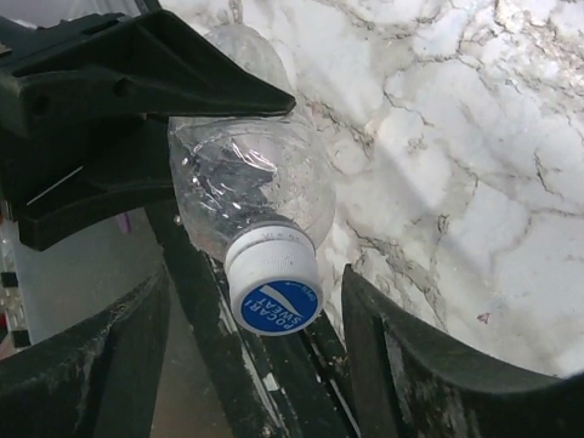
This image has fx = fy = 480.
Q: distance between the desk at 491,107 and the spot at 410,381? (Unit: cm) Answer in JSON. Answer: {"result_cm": 29.2}
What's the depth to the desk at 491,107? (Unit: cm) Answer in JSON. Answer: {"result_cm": 32.3}
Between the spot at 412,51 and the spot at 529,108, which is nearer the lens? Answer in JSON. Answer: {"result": "spot at 529,108"}
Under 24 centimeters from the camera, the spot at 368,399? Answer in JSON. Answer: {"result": true}
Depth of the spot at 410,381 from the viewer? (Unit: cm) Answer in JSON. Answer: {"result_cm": 7.3}
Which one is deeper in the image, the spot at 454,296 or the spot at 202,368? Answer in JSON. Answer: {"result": "spot at 202,368"}
